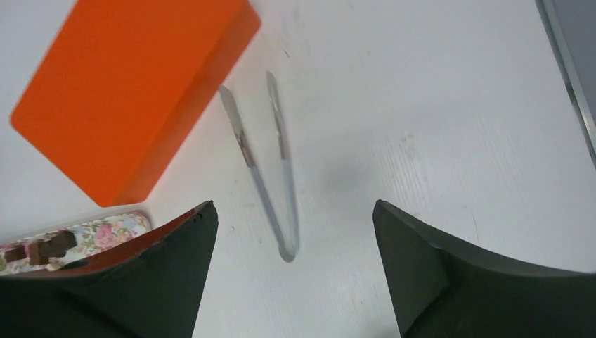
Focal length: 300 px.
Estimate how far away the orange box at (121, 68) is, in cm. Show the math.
Physical span ≈ 21.2 cm
Opposite edges: (61, 28), (197, 119)
Apparent span = √((197 − 61)² + (119 − 28)²) = 164 px
Depth = focal length × physical span / apparent span = 300 × 21.2 / 164 = 38.8 cm
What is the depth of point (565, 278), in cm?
4.4
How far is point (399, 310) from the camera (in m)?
0.117
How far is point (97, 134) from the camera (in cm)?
38.5
